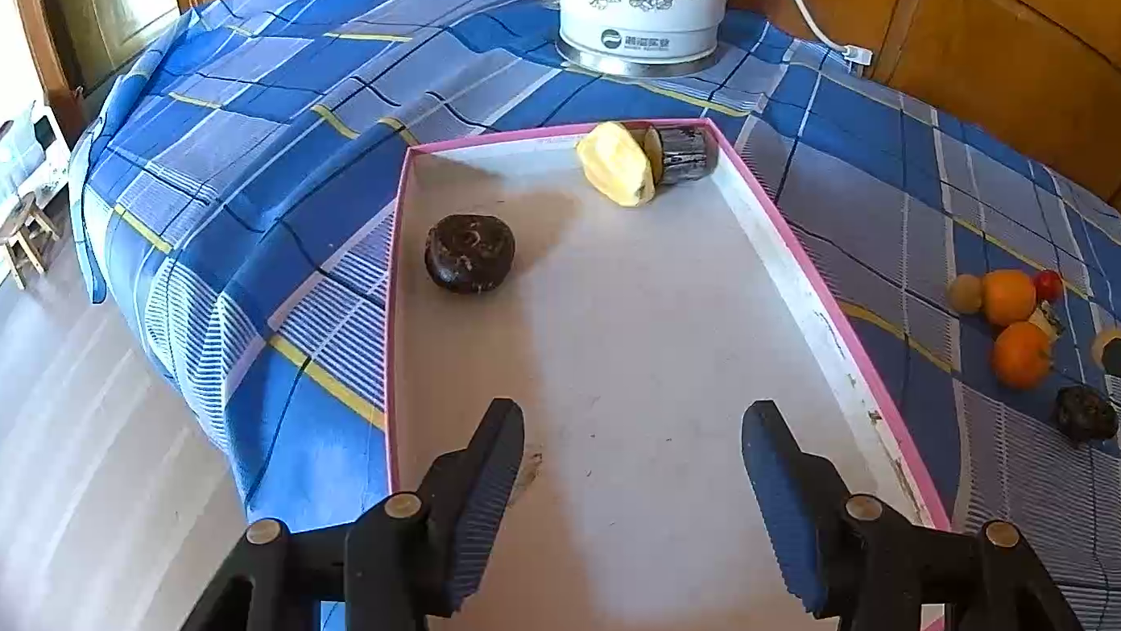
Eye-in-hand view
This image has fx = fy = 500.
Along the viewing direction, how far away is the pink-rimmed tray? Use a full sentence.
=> In camera coordinates, the pink-rimmed tray has a depth of 14.3 cm.
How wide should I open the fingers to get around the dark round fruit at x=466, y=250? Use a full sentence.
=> Measured across, the dark round fruit at x=466, y=250 comes to 4.2 cm.
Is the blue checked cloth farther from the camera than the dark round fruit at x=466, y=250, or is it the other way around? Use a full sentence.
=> Comparing how far the blue checked cloth and the dark round fruit at x=466, y=250 are from the camera, the farther is the blue checked cloth.
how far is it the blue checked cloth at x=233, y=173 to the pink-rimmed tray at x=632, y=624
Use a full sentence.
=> The Euclidean distance from the blue checked cloth at x=233, y=173 to the pink-rimmed tray at x=632, y=624 measures 39.0 cm.
